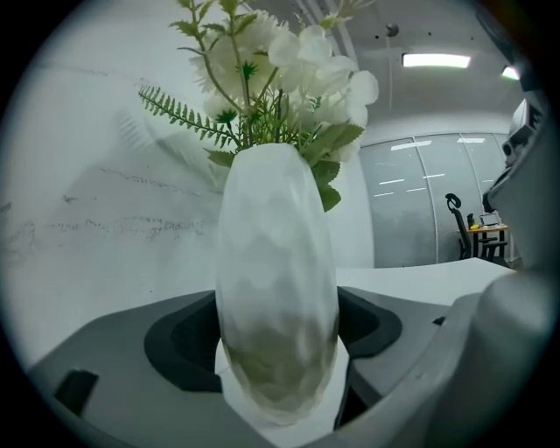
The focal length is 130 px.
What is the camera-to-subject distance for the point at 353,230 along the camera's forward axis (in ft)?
4.537

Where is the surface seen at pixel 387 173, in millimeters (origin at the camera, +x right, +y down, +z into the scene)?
(1411, -667, 1415)

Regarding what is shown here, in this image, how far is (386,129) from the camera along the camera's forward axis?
4.275ft

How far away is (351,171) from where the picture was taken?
1.563m

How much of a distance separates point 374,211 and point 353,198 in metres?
0.433

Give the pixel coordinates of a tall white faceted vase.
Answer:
(276, 227)

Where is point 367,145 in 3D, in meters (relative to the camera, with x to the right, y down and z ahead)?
(1.253, -1.128, 1.537)

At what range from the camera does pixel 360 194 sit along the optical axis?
1.623 metres

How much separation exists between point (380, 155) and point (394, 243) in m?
1.215

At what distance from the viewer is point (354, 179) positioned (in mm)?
1576

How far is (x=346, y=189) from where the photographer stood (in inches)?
55.57

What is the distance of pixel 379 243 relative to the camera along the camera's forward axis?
1.566 metres

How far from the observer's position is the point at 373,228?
1.615 metres
